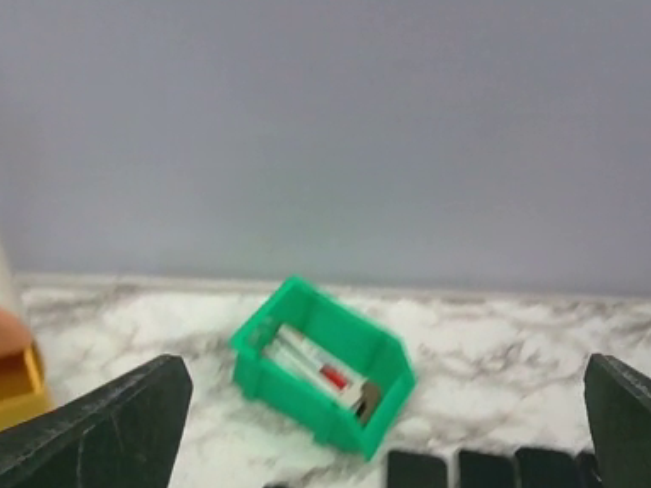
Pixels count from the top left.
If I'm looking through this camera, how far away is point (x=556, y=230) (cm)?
I'd estimate 84.7 cm.

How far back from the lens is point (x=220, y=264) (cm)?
Approximately 80.9 cm.

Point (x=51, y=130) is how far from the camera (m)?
0.650 m.

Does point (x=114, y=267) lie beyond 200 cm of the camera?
Nope

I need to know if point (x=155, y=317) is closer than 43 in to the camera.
Yep

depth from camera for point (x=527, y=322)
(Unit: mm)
Depth: 895 mm.

